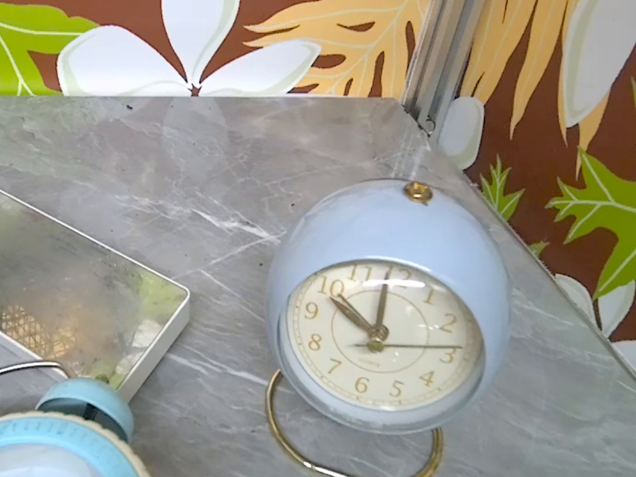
**How far away does the surface at (343, 353) sit from the point where this was shot (mm)?**
194 millimetres

**Identify the one closer to the camera: the surface at (531, 369) or the surface at (373, 264).**
The surface at (373, 264)

**How much distance separates the camera from the surface at (617, 136) (mm)?**
378 millimetres

**Distance from camera: which is greater, the surface at (462, 300) or the surface at (634, 398)?**
The surface at (634, 398)

**what is distance of the surface at (304, 294) to the camera
[mm]**
185 millimetres

**What's the distance between the surface at (343, 353) and the surface at (531, 369) (mm)?**
129 millimetres

